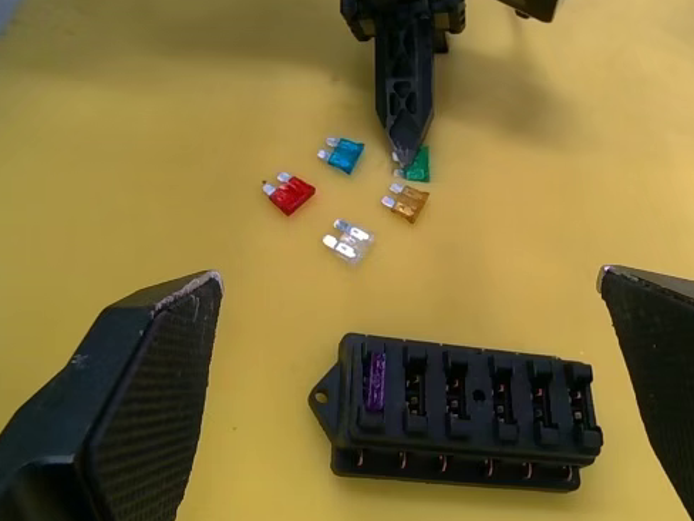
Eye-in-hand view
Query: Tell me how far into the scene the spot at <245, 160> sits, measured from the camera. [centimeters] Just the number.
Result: 25
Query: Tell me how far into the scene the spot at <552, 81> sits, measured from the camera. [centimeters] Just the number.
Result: 32
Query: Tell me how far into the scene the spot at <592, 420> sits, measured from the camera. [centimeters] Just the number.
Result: 19
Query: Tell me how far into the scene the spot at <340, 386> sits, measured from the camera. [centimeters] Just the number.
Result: 20
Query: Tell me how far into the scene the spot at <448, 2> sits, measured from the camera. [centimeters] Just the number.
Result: 26
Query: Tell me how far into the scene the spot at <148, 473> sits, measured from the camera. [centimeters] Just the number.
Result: 7
